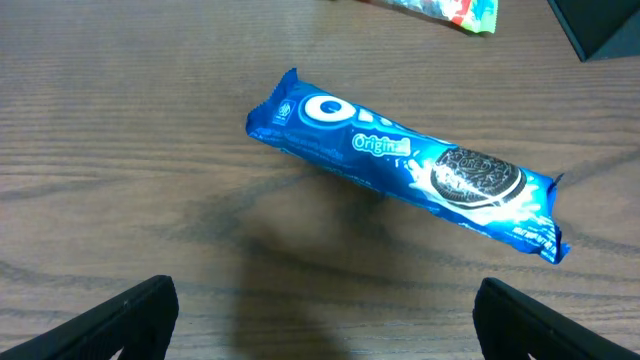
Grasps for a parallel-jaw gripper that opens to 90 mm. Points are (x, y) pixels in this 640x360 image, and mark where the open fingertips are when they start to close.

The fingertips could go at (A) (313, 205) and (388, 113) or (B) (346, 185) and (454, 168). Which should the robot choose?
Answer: A

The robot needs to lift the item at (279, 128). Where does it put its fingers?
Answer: [[368, 231], [414, 122]]

